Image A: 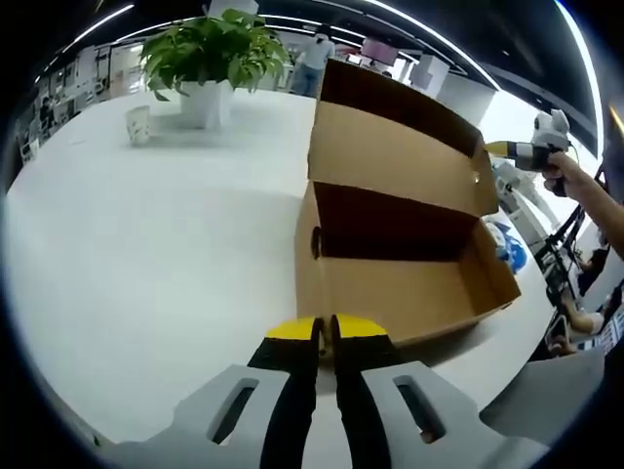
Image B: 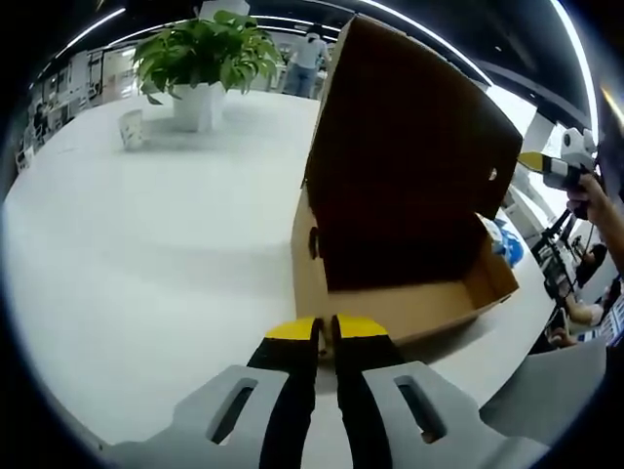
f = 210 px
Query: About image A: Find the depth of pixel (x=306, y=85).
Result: 2.288 metres.
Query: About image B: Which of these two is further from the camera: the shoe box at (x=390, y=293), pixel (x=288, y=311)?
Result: The shoe box at (x=390, y=293).
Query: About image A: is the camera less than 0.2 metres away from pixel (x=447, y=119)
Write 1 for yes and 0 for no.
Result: 0
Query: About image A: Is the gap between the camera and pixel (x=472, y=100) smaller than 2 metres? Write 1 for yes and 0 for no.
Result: 0
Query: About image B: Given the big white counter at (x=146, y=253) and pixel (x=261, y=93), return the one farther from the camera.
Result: Pixel (x=261, y=93).
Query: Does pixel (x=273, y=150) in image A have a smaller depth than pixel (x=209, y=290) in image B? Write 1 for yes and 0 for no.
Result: 0
